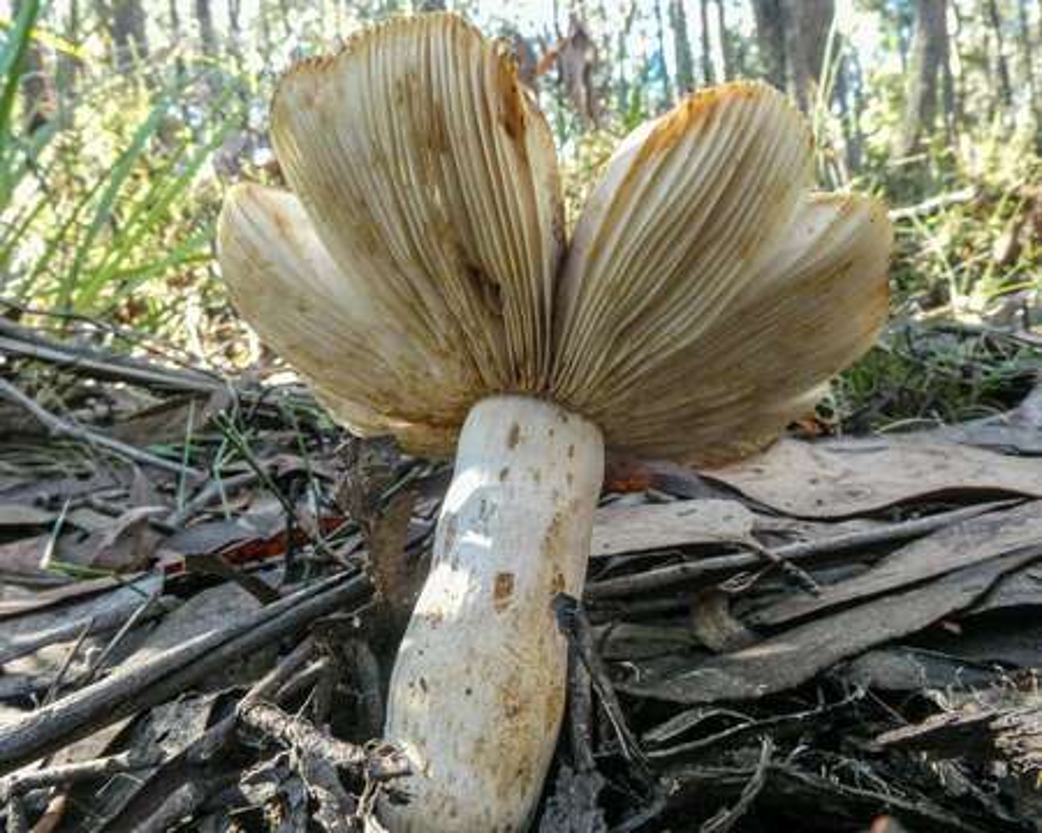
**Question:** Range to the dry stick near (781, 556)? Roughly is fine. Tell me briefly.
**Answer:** 29 cm.

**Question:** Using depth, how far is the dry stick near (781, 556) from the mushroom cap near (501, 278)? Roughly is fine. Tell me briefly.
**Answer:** Roughly 7 cm in a straight line.

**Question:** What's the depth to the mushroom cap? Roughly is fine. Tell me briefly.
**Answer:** The camera is 27 cm from the mushroom cap.

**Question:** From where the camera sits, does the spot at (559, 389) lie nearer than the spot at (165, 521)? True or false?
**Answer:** True

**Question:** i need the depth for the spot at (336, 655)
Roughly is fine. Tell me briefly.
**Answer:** 26 cm from the camera.

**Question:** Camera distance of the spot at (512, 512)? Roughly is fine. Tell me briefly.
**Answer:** 27 cm, roughly.

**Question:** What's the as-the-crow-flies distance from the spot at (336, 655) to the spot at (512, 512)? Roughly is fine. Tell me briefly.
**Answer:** The distance is about 4 cm.

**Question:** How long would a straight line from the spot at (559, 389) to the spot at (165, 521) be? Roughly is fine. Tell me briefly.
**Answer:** About 11 cm apart.

